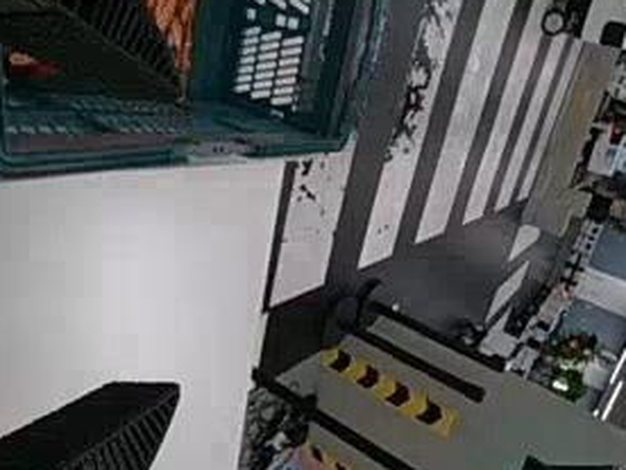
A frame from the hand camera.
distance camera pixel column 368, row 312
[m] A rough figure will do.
Approximately 3.0 meters.

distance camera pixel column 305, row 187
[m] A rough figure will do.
Approximately 2.1 meters.

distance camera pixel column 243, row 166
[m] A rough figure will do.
Approximately 0.6 meters.

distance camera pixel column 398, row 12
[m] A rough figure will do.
Approximately 2.1 meters.

